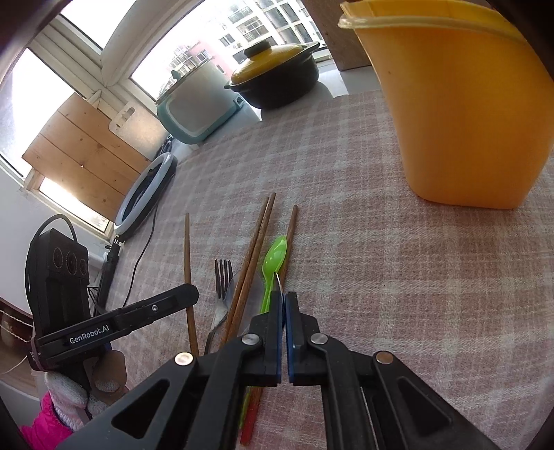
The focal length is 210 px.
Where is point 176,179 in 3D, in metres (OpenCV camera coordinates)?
(-0.217, -0.131, 0.399)

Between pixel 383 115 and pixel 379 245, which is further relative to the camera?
pixel 383 115

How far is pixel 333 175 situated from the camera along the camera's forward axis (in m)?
0.192

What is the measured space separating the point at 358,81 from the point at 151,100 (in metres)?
0.686

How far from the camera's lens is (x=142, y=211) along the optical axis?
1.252 ft

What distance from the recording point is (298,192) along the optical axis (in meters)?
0.205

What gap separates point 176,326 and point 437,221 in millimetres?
275

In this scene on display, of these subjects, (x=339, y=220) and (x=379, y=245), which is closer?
(x=379, y=245)

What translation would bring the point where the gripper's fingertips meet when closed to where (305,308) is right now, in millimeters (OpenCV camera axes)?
(18, 14, 22)

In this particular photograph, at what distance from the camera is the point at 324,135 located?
0.225m

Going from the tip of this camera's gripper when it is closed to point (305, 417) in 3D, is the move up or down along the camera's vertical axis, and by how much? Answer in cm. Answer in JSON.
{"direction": "down", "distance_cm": 8.7}

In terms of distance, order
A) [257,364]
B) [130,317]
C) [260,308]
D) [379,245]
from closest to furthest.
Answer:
[257,364], [130,317], [379,245], [260,308]

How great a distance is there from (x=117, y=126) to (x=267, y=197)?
25.50 inches

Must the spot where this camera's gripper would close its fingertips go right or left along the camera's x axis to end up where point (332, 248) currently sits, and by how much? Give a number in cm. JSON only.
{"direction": "right", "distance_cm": 4.1}

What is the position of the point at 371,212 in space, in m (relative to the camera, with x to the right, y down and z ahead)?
(0.073, -0.023, 0.158)

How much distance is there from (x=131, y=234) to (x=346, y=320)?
489 millimetres

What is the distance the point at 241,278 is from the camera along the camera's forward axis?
0.184m

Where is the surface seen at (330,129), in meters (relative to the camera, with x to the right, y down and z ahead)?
(0.062, -0.133, 0.225)

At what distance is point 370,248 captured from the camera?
14.6cm

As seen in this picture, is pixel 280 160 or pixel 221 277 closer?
pixel 221 277

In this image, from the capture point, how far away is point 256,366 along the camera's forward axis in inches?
2.65

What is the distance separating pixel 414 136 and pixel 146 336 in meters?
0.359

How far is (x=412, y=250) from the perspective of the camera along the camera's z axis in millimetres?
128

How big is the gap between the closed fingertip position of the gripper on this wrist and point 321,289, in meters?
0.038

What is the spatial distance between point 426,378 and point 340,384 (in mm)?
89

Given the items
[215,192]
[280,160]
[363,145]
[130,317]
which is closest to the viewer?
[130,317]

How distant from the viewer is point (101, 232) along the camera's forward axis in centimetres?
51.1
